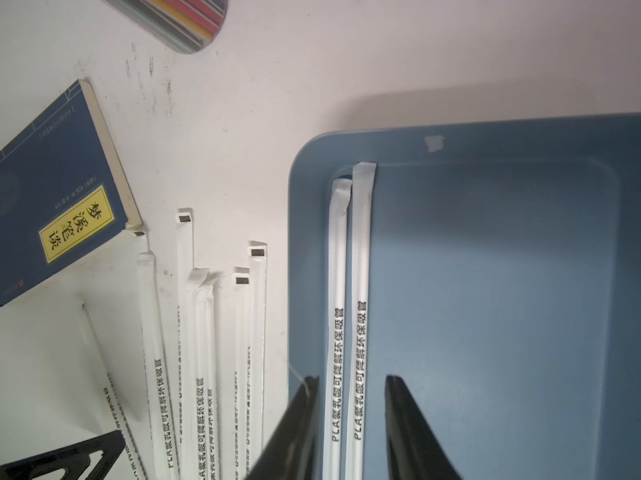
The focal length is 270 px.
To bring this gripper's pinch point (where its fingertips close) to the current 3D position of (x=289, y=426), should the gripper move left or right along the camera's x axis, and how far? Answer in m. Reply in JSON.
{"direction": "left", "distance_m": 0.017}

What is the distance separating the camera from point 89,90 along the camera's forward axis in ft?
0.797

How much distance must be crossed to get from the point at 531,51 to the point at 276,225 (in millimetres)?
182

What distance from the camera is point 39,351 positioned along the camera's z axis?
0.941ft

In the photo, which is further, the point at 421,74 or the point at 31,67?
the point at 31,67

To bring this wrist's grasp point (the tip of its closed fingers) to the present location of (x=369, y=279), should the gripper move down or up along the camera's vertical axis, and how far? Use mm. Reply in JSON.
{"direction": "up", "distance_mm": 26}

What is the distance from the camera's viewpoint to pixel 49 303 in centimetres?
27.9

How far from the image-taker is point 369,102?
0.560 feet

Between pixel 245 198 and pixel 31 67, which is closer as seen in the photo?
pixel 245 198

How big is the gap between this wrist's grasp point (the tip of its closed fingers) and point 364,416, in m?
0.109

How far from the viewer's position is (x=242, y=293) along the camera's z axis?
210 mm

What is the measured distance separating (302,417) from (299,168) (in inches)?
4.48

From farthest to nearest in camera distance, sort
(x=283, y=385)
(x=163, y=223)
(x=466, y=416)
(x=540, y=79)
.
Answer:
(x=163, y=223), (x=283, y=385), (x=466, y=416), (x=540, y=79)

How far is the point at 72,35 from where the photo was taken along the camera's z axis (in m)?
0.248

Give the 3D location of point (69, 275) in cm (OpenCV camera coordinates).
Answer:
(-22.8, 3.0, 26.9)

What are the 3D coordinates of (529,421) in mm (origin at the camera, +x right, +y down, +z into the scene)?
(126, 102, 151)

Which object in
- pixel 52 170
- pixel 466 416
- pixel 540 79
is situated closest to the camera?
pixel 540 79

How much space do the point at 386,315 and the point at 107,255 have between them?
243 millimetres

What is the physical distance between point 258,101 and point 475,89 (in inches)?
5.60

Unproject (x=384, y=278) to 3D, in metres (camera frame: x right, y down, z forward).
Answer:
(0.042, 0.023, 0.172)

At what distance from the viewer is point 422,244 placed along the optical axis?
16.3 centimetres

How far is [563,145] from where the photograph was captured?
0.132 m

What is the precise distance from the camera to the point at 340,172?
17.7cm

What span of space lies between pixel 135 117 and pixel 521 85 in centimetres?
27.8

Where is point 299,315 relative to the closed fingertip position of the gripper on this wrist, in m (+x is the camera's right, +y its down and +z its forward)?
(-0.021, -0.007, 0.073)

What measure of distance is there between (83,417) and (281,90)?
1.083 ft

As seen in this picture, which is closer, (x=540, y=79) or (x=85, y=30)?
(x=540, y=79)
